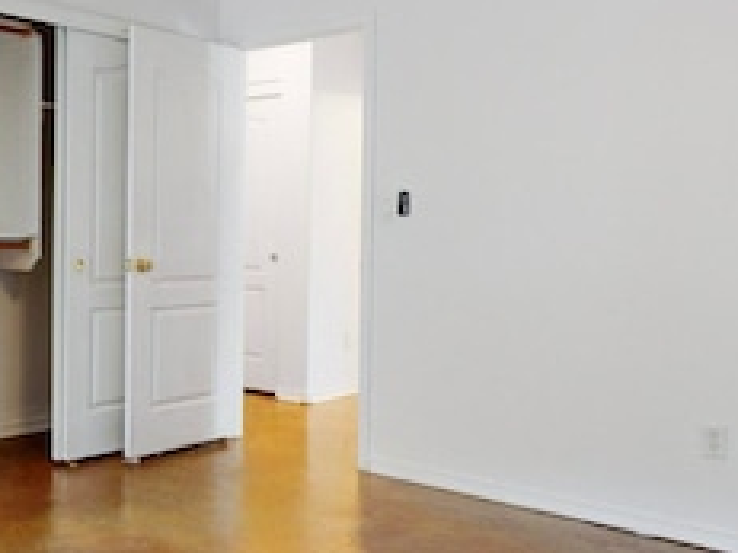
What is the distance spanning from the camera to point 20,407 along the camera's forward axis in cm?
505

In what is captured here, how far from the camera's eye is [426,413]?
424 cm

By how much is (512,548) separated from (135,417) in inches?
78.3

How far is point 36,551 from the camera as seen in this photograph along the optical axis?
325cm

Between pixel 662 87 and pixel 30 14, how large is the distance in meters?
2.73

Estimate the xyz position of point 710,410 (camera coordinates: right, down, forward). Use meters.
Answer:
(1.23, 0.48, 3.50)

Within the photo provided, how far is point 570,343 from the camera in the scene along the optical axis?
3818 mm

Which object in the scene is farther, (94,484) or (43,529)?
(94,484)

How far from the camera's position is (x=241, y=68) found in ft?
16.2

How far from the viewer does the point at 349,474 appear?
172 inches

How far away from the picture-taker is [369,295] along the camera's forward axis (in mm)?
4396

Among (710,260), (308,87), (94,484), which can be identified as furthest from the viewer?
(308,87)

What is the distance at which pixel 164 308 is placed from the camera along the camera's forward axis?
4617mm

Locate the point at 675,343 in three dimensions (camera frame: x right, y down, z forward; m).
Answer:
(1.13, 0.24, 3.57)

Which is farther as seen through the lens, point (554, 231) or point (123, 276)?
point (123, 276)

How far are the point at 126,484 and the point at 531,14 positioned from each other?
2.70 m

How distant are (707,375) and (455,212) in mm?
1236

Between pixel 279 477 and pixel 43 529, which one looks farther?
pixel 279 477

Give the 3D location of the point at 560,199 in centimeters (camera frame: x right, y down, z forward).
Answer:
(77, -32, 382)

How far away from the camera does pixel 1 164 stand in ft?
15.7

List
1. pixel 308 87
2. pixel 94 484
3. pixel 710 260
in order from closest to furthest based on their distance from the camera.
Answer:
pixel 710 260 → pixel 94 484 → pixel 308 87

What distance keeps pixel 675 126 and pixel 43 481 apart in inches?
121

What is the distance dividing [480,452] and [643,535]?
75 centimetres
